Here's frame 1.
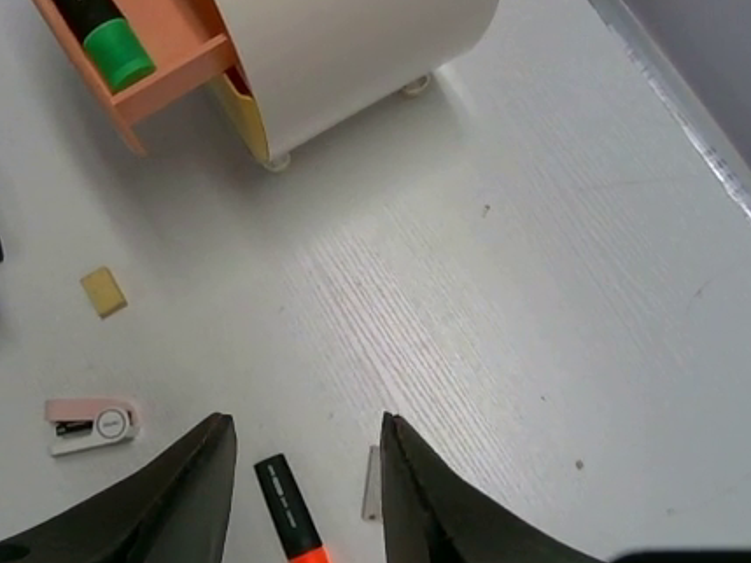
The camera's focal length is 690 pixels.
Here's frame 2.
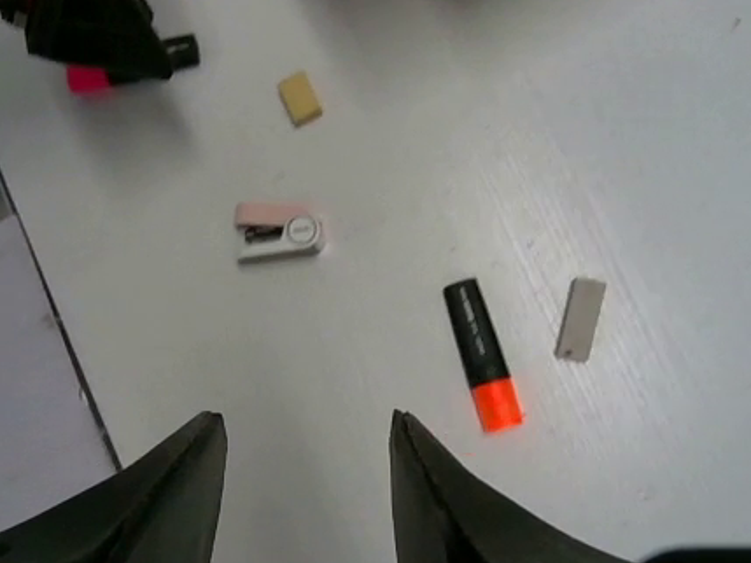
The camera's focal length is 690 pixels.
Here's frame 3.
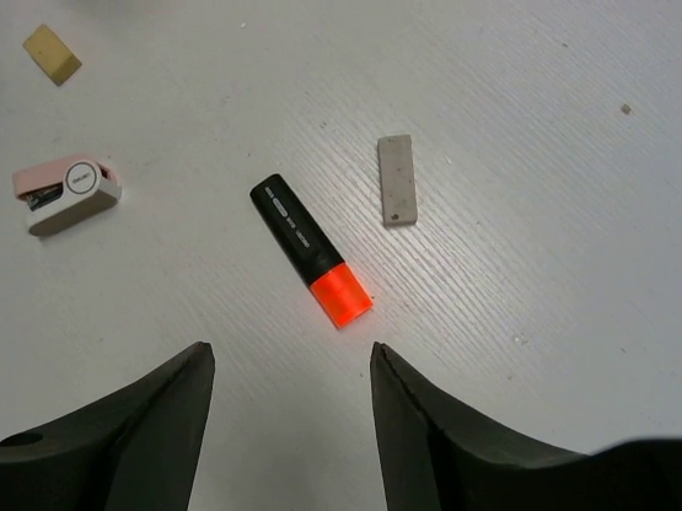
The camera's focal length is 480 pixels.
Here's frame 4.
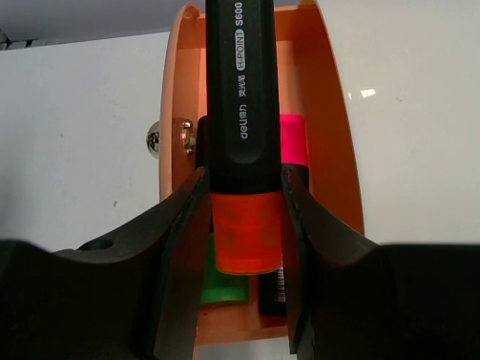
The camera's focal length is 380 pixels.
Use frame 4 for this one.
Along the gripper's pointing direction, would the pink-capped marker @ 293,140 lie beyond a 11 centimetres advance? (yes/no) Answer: No
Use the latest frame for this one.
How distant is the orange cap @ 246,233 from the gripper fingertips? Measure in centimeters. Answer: 2.4
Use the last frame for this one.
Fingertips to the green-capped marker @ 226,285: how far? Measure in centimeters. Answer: 6.0
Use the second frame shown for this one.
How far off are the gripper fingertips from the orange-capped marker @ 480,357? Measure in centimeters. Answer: 33.4
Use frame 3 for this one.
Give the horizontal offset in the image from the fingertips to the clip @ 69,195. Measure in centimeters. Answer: 14.8 left
